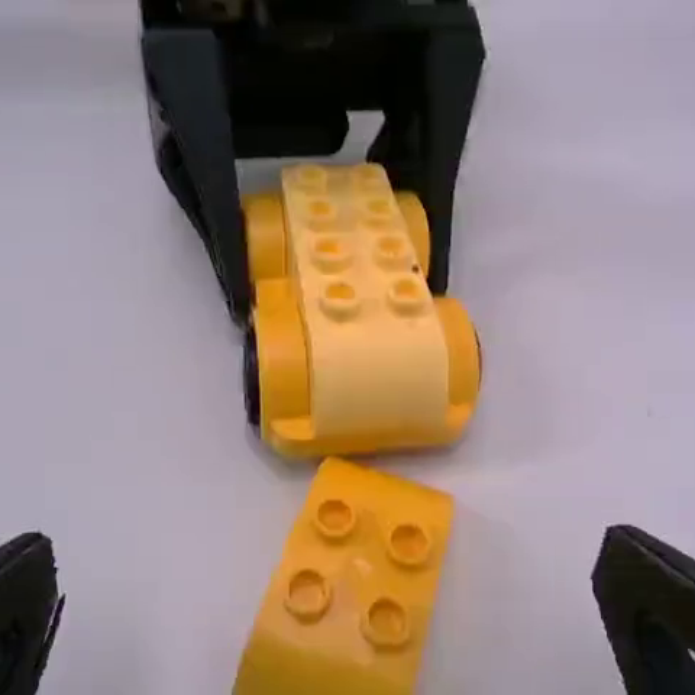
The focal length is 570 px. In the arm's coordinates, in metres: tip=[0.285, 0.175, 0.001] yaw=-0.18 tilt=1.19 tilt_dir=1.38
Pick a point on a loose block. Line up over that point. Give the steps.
Loose block: at (346, 581)
Where the gripper would land: (325, 612)
Error right in the image ≈ 0.004 m
Error up in the image ≈ 0.006 m
Image right, in the arm's axes = (cos(yaw), sin(yaw)) = (cos(-0.18), sin(-0.18)) = (0.984, -0.179)
Image up, in the arm's axes = (-sin(yaw), cos(yaw)) = (0.179, 0.984)
Move = error right · image right + error up · image up = 0.004 · (0.984, -0.179) + 0.006 · (0.179, 0.984) = (0.005, 0.005) m
Target = tip + move = (0.285, 0.175) + (0.005, 0.005) = (0.290, 0.180) m
Length of the move = √(0.005² + 0.005²) = 0.007 m
Lined up before moving (within 0.02 m)? 0.007 < 0.02, so yes
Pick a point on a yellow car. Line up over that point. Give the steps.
Yellow car: at (375, 404)
Where the gripper would land: (325, 612)
Error right in the image ≈ 0.011 m
Error up in the image ≈ 0.045 m
Image right, in the arm's axes = (cos(yaw), sin(yaw)) = (cos(-0.18), sin(-0.18)) = (0.984, -0.179)
Image up, in the arm's axes = (-sin(yaw), cos(yaw)) = (0.179, 0.984)
Move = error right · image right + error up · image up = 0.011 · (0.984, -0.179) + 0.045 · (0.179, 0.984) = (0.019, 0.042) m
Target = tip + move = (0.285, 0.175) + (0.019, 0.042) = (0.304, 0.217) m
Length of the move = √(0.019² + 0.042²) = 0.046 m
Lined up before moving (within 0.02 m)? 0.046 ≥ 0.02, so no
